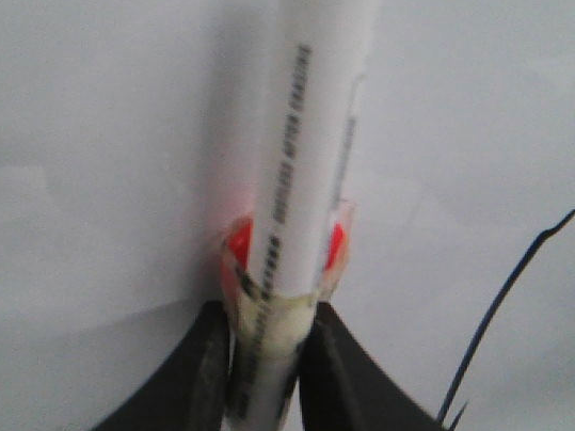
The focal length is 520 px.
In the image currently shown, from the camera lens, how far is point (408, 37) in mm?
98

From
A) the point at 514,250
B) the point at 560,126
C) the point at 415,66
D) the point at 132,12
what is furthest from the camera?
the point at 514,250

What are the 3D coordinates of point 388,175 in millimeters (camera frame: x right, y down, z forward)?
(22, -9, 115)

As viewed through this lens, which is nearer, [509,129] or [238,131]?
[238,131]

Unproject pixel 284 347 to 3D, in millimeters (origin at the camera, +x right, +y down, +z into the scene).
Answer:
(-1, 25, 101)

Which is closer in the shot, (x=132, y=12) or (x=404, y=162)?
(x=132, y=12)

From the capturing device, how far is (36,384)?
0.388 feet

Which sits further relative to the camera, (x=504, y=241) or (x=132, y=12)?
(x=504, y=241)

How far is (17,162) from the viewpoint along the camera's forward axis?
0.087 meters

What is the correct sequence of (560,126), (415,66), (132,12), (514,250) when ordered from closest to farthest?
(132,12), (415,66), (560,126), (514,250)

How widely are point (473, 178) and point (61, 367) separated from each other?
10.3 cm

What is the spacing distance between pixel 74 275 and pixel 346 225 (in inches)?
2.30

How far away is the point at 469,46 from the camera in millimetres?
103

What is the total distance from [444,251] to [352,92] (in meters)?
0.069

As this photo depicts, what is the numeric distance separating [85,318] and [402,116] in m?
0.078

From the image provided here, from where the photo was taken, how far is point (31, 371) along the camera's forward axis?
0.380 feet

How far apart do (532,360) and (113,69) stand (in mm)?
164

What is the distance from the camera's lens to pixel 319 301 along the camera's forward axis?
4.43 inches

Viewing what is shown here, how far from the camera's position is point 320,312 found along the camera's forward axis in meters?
0.109

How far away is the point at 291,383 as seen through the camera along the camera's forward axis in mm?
109

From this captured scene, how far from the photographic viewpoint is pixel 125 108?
3.45 inches

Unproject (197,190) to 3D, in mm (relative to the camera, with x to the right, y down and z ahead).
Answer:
(-17, -5, 102)

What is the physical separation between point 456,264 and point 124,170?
0.089 metres
